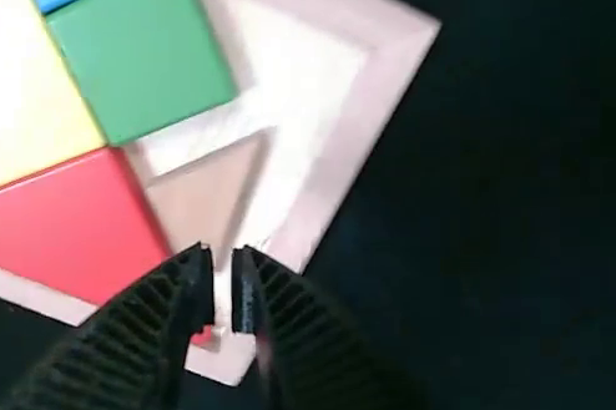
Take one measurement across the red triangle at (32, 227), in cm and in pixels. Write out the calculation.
Physical size ≈ 3.5 cm
Opposite edges: (16, 183), (57, 290)
Apparent size = √((57 − 16)² + (290 − 183)²) = 115 px
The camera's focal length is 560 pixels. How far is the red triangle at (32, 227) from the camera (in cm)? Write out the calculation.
Depth = focal length × physical size ÷ apparent size = 560 × 3.5 ÷ 115 = 17.0 cm
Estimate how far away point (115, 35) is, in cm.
13.6
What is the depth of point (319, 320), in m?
0.10
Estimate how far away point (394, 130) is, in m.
0.15
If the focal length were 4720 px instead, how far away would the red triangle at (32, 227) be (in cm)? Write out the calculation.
Depth = focal length × physical size ÷ apparent size = 4720 × 3.5 ÷ 115 = 143.7 cm
